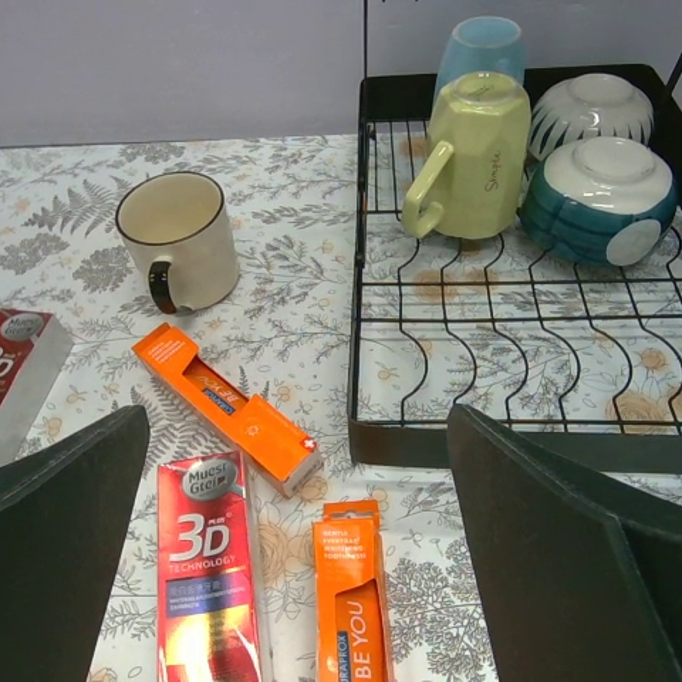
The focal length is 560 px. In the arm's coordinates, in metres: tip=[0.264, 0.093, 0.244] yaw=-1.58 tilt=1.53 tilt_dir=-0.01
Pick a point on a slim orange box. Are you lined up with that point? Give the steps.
Slim orange box: pixel (351, 604)
Where the gripper would land if lowered straight down: (338, 604)
Offset right in the image ≈ 0.007 m
Offset up in the image ≈ 0.001 m
Image right, in the arm's axes = (cos(yaw), sin(yaw)) = (cos(-1.58), sin(-1.58)) = (-0.009, -1.000)
Image up, in the arm's axes = (-sin(yaw), cos(yaw)) = (1.000, -0.009)
Move = offset right * image right + offset up * image up = 0.007 * (-0.009, -1.000) + 0.001 * (1.000, -0.009) = (0.001, -0.007) m
Goal = tip + move = (0.264, 0.093) + (0.001, -0.007) = (0.265, 0.086) m
Distance to move = sqrt(0.001^2 + (-0.007)^2) = 0.007 m
Lined up (within 0.02 m)? 0.007 < 0.02, so yes
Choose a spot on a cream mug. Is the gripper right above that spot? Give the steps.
Cream mug: pixel (172, 216)
Where the gripper would land if lowered straight down: (338, 604)
Offset right in the image ≈ -0.127 m
Offset up in the image ≈ 0.303 m
Image right, in the arm's axes = (cos(yaw), sin(yaw)) = (cos(-1.58), sin(-1.58)) = (-0.009, -1.000)
Image up, in the arm's axes = (-sin(yaw), cos(yaw)) = (1.000, -0.009)
Move = offset right * image right + offset up * image up = -0.127 * (-0.009, -1.000) + 0.303 * (1.000, -0.009) = (0.304, 0.124) m
Goal = tip + move = (0.264, 0.093) + (0.304, 0.124) = (0.568, 0.217) m
Distance to move = sqrt(0.304^2 + 0.124^2) = 0.328 m
Lined up (within 0.02 m)? 0.328 >= 0.02, so no
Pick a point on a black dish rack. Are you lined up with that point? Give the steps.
Black dish rack: pixel (519, 304)
Where the gripper would land if lowered straight down: (338, 604)
Offset right in the image ≈ 0.156 m
Offset up in the image ≈ 0.228 m
Image right, in the arm's axes = (cos(yaw), sin(yaw)) = (cos(-1.58), sin(-1.58)) = (-0.009, -1.000)
Image up, in the arm's axes = (-sin(yaw), cos(yaw)) = (1.000, -0.009)
Move = offset right * image right + offset up * image up = 0.156 * (-0.009, -1.000) + 0.228 * (1.000, -0.009) = (0.227, -0.158) m
Goal = tip + move = (0.264, 0.093) + (0.227, -0.158) = (0.491, -0.065) m
Distance to move = sqrt(0.227^2 + (-0.158)^2) = 0.277 m
Lined up (within 0.02 m)? 0.277 >= 0.02, so no
